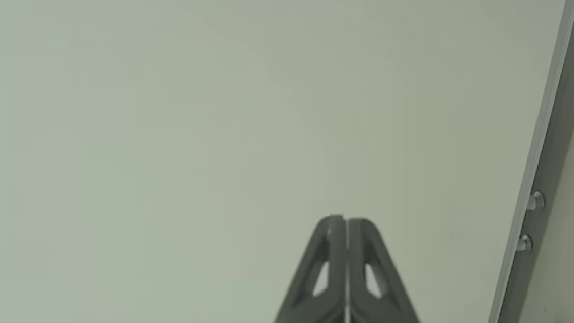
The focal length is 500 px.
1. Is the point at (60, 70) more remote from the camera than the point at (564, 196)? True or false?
False
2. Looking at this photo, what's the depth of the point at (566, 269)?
Maybe 31.4 inches.
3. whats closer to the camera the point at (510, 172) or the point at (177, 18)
The closer one is the point at (177, 18).
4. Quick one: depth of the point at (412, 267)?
Roughly 33.9 inches from the viewpoint.
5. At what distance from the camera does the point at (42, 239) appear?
It's roughly 31.0 inches from the lens.
